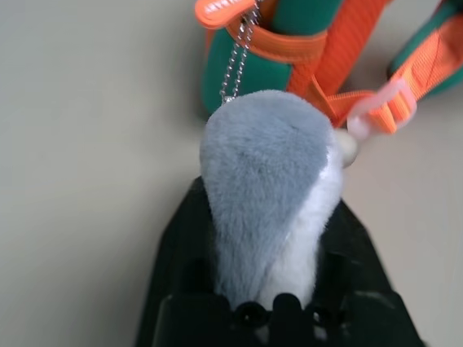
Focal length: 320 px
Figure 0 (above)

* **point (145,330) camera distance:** 6.6 cm
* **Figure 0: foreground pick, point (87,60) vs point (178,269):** point (178,269)
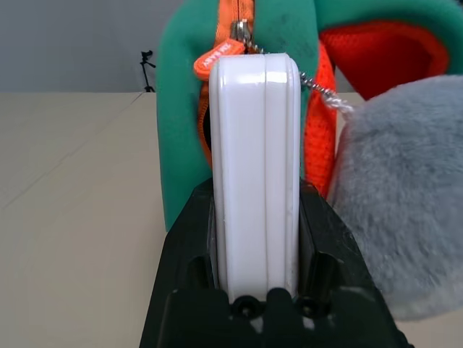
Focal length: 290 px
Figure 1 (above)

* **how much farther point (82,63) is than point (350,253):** 167.9 cm
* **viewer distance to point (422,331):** 22.9 cm
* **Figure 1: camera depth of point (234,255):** 9.6 cm
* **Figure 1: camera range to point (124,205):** 37.8 cm
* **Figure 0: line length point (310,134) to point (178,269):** 5.5 cm
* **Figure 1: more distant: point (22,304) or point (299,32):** point (22,304)
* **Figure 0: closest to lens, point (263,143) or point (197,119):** point (263,143)
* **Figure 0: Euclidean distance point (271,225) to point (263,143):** 2.5 cm
